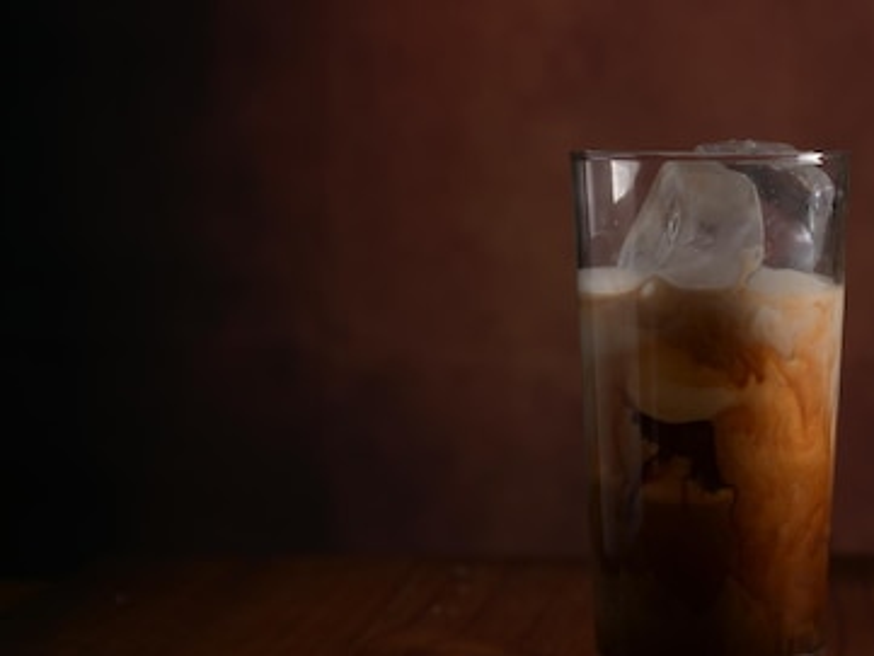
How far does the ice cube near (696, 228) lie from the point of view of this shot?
81.4 centimeters
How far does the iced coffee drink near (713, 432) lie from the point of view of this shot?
82.1 centimeters
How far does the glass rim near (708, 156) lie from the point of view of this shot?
80.9 centimeters
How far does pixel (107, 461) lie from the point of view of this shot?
133.4 centimeters
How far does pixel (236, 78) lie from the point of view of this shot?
129.5 centimeters
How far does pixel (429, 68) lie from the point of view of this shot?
129.8 centimeters
